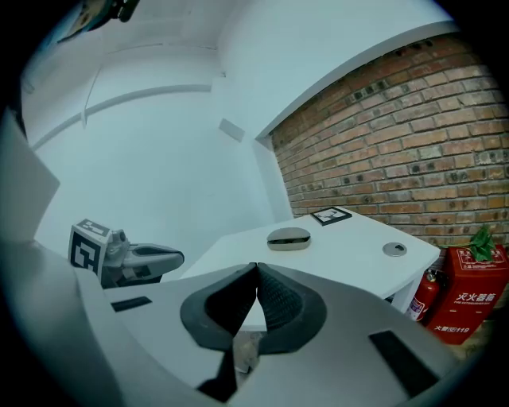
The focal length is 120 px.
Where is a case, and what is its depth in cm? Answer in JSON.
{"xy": [288, 238], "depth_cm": 39.2}
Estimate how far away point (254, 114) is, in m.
0.829
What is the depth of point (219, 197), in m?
0.895
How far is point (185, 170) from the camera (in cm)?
78.9
